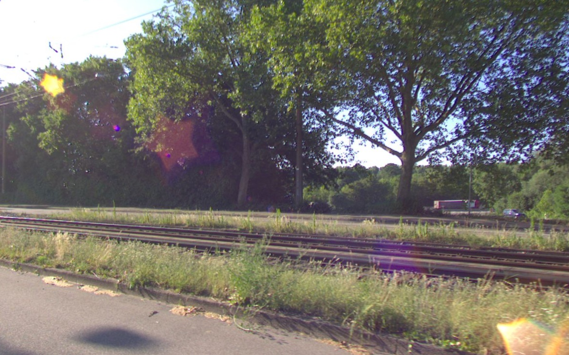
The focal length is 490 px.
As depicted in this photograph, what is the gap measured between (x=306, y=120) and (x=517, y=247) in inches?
1018

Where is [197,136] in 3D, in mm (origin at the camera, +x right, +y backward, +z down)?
(-6700, -37085, -3053)

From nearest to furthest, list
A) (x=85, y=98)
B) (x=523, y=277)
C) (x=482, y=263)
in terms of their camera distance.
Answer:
(x=523, y=277) < (x=482, y=263) < (x=85, y=98)

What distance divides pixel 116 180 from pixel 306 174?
2013cm

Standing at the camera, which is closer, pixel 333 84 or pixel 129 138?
pixel 333 84

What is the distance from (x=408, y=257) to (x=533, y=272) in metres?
2.46

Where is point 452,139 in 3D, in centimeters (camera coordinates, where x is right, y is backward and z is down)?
(972, -3035, -218)

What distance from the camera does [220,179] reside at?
35.9 metres

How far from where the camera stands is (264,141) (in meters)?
40.4

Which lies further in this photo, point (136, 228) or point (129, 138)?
point (129, 138)

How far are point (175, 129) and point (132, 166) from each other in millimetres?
7475

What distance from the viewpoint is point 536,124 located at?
2724 cm

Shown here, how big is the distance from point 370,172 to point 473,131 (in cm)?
903

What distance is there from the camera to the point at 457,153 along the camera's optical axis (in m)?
35.8

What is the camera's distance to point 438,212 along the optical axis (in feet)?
92.8

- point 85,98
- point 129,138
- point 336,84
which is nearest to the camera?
point 336,84

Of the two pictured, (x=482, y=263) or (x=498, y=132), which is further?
(x=498, y=132)

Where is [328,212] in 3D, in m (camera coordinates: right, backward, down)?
(2.67, -31.51, 2.14)

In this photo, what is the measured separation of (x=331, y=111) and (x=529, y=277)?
977 inches

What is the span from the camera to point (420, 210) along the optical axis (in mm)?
28636

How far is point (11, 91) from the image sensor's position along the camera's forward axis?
194 feet

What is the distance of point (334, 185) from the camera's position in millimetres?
36019

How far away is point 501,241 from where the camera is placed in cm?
1173
